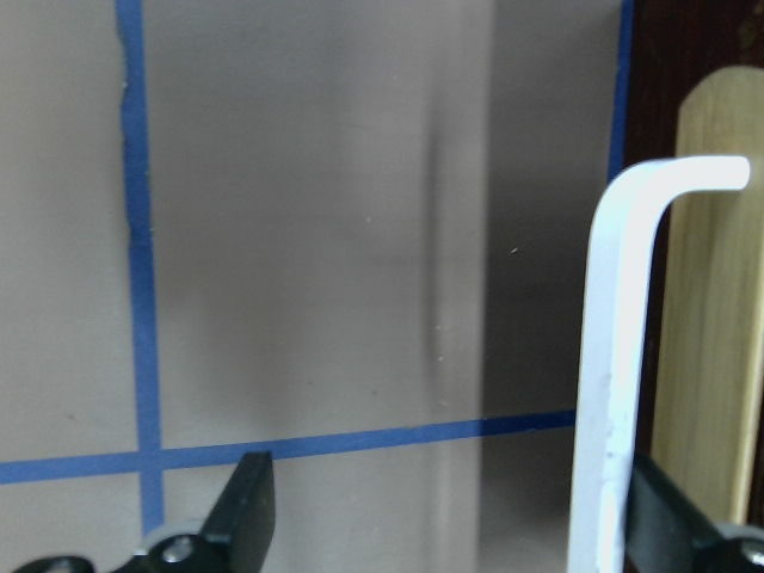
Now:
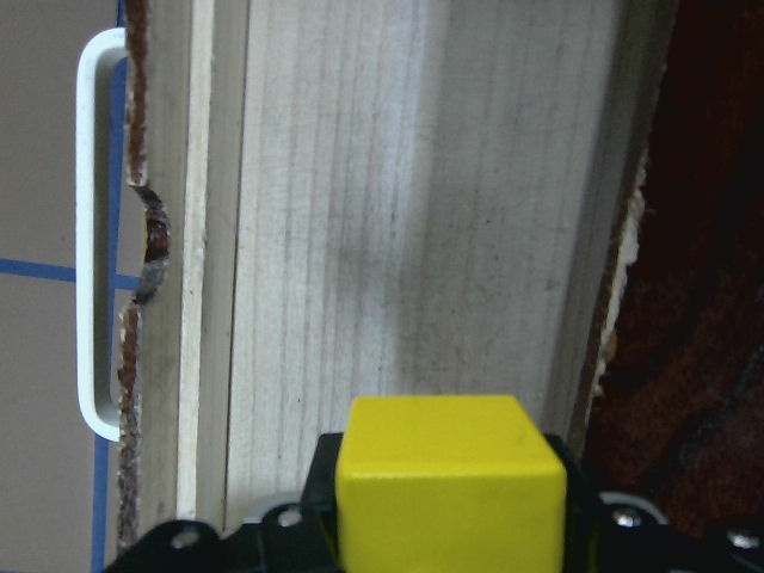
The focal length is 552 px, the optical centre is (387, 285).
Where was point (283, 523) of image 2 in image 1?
on the gripper
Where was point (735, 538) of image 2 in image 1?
on the gripper
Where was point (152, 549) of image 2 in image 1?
on the gripper
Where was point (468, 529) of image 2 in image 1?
out of view
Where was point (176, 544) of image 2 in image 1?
on the gripper
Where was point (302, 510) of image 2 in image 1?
on the gripper
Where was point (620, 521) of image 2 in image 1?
on the gripper
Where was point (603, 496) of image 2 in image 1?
on the gripper
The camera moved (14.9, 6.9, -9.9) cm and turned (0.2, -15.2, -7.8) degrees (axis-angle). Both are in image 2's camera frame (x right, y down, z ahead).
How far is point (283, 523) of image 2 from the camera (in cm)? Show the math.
Same point in image 1: it moves with the camera, so can't triangulate
Estimated depth ≈ 11.0 cm
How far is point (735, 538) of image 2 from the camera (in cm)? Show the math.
Same point in image 1: it moves with the camera, so can't triangulate
Estimated depth ≈ 10.1 cm
